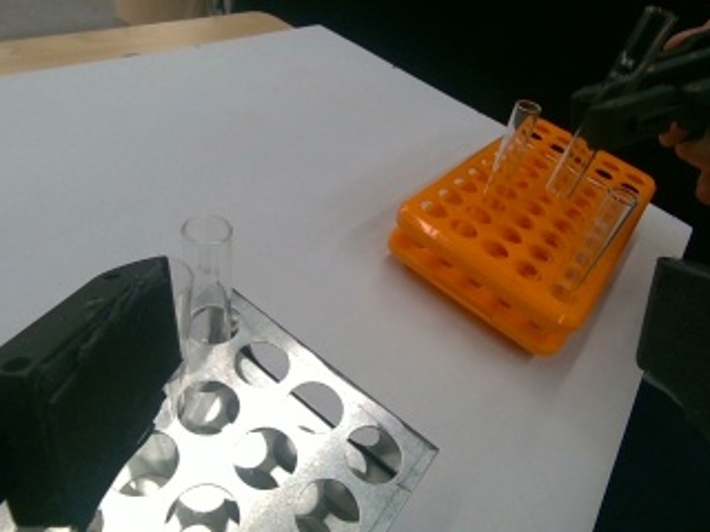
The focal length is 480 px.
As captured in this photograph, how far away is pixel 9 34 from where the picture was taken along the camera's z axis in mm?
1675

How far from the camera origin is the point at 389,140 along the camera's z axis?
45.1 centimetres

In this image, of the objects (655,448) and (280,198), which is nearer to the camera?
(655,448)

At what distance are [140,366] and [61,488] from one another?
2.1 centimetres

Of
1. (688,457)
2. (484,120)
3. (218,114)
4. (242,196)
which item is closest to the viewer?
(688,457)

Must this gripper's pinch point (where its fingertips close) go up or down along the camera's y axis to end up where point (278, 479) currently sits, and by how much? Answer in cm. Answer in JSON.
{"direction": "down", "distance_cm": 5.5}

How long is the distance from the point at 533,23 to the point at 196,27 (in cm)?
73.8

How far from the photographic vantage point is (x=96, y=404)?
6.8cm

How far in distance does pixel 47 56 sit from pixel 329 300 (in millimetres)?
383

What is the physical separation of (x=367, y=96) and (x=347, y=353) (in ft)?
1.100

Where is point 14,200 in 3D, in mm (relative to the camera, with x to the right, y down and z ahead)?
(-203, -39, 284)

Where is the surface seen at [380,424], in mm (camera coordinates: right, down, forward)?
(8, 52, 157)

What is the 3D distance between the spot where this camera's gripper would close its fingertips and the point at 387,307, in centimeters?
18.5

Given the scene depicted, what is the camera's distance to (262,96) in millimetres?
452

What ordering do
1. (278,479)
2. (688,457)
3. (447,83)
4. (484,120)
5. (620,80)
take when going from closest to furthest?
(278,479) < (620,80) < (688,457) < (484,120) < (447,83)

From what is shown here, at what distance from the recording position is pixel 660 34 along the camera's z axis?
22.3 cm

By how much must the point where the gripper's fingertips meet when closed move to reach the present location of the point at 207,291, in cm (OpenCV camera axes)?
(-5.8, 0.2, 4.1)

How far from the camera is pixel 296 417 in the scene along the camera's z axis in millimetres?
151

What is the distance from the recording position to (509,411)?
26.4 cm

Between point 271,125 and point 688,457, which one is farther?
point 271,125

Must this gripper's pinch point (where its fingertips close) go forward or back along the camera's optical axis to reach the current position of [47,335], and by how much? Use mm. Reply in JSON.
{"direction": "back", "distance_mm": 47}

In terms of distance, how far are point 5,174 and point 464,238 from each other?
0.941 ft

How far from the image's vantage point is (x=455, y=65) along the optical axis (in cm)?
115.3

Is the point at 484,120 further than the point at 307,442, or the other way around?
the point at 484,120

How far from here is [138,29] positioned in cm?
53.3

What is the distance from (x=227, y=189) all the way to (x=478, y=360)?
0.205 meters

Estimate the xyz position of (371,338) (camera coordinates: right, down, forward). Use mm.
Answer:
(10, 41, 277)
